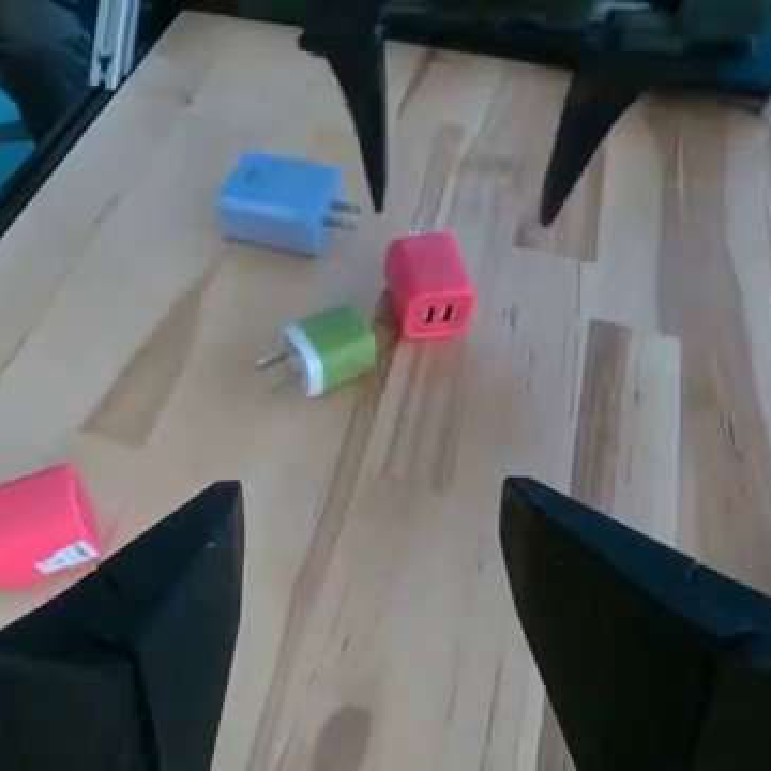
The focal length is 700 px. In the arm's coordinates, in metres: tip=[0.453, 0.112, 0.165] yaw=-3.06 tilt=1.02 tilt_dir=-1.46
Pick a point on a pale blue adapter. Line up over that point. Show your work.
Pale blue adapter: at (277, 200)
Spot straight below the gripper: (365, 737)
Gap right in the picture ≈ -0.038 m
Gap up in the picture ≈ 0.244 m
Picture right, in the arm's axes = (cos(yaw), sin(yaw)) = (cos(-3.06), sin(-3.06)) = (-0.997, -0.082)
Picture up, in the arm's axes = (-sin(yaw), cos(yaw)) = (0.082, -0.997)
Move = gap right × picture right + gap up × picture up = -0.038 × (-0.997, -0.082) + 0.244 × (0.082, -0.997) = (0.058, -0.240) m
Goal = tip + move = (0.453, 0.112) + (0.058, -0.240) = (0.511, -0.128) m
Distance to move = √(0.058² + (-0.240)²) = 0.247 m
Lined up to begin with (within 0.02 m)? 0.247 ≥ 0.02, so no
